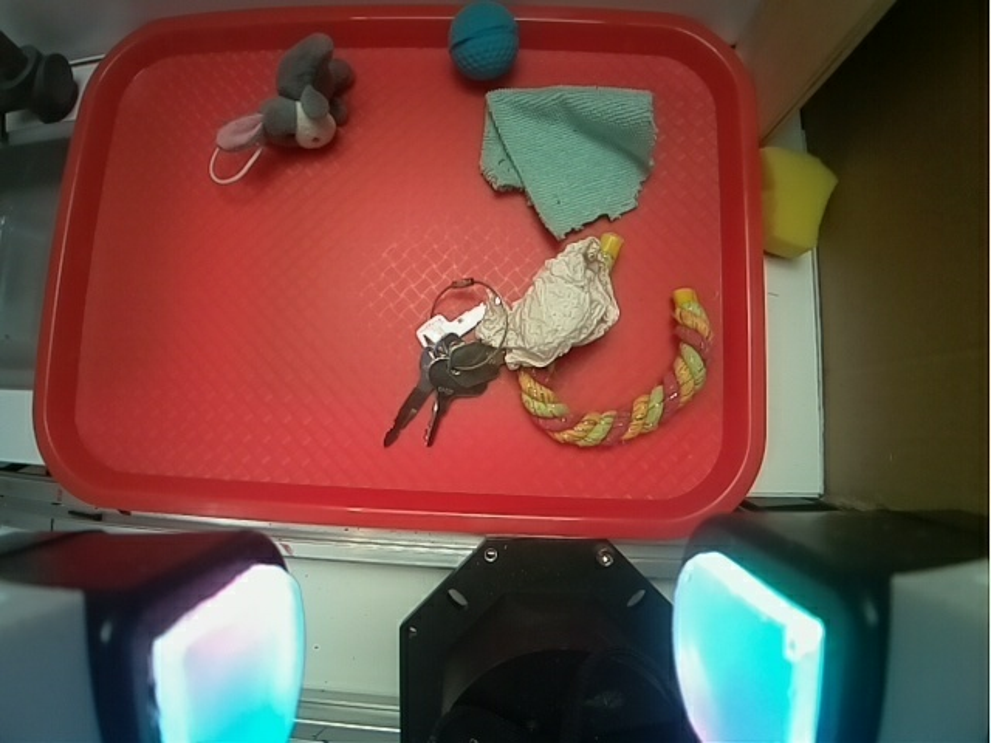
Prompt: What is the distance between the red plastic tray at (93, 435) and the yellow sponge at (795, 198), measured point to point? [m]
Response: 0.402 m

Prompt: The length of the yellow sponge is what? [m]
Response: 0.056 m

Prompt: Estimate depth: the blue crocheted ball. [m]
Response: 0.263 m

